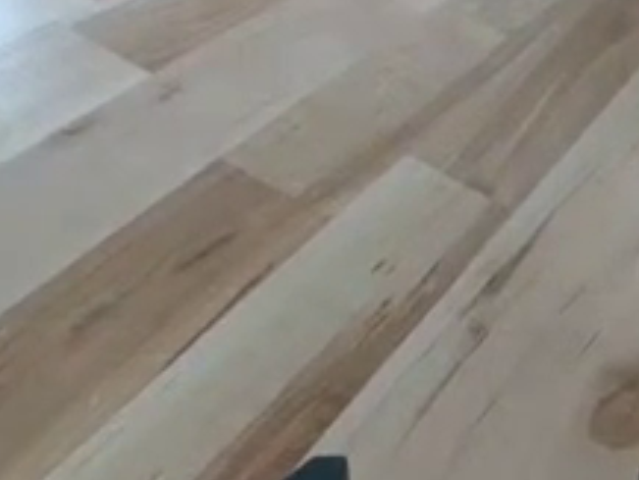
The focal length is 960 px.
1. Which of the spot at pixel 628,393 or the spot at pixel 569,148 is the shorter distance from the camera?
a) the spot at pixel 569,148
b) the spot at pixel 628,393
b
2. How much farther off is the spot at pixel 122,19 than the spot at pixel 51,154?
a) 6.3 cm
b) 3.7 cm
a
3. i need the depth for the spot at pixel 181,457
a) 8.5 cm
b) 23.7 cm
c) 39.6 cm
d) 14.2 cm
b
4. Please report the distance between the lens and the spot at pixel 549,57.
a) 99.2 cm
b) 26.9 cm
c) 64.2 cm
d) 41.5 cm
d
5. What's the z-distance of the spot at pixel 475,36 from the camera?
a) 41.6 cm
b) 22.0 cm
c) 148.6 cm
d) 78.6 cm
a
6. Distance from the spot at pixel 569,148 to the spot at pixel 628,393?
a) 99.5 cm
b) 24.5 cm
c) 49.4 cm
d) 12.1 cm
d
